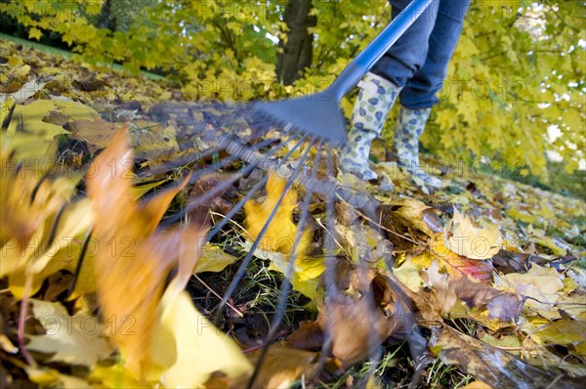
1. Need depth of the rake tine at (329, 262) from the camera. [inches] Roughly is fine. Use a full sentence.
In camera coordinates, the rake tine at (329, 262) has a depth of 21 inches.
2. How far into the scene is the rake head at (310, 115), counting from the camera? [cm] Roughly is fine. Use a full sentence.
The rake head at (310, 115) lies at roughly 70 centimetres from the camera.
